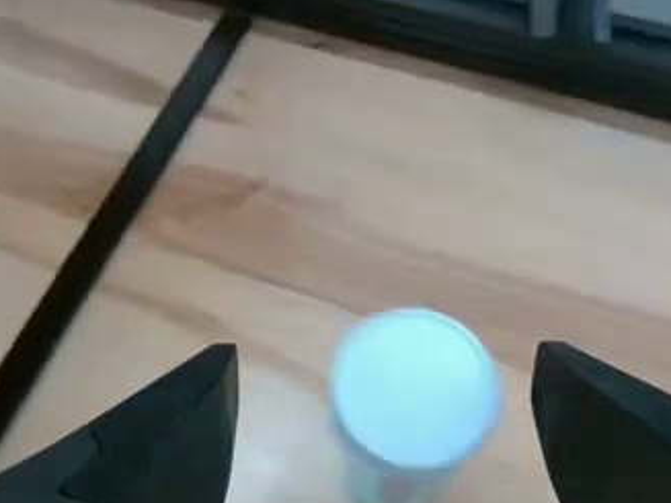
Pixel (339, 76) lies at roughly 22 cm from the camera.
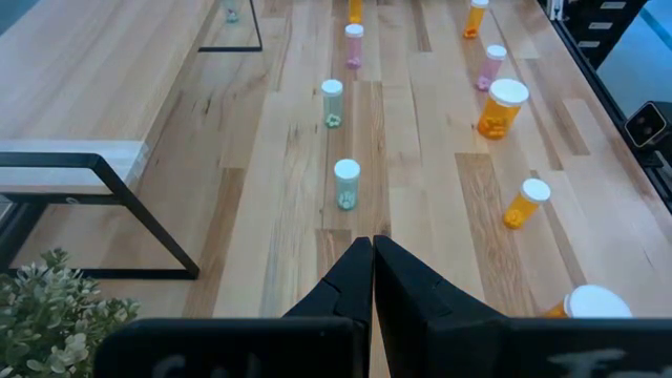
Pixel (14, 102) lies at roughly 28 cm from the camera.
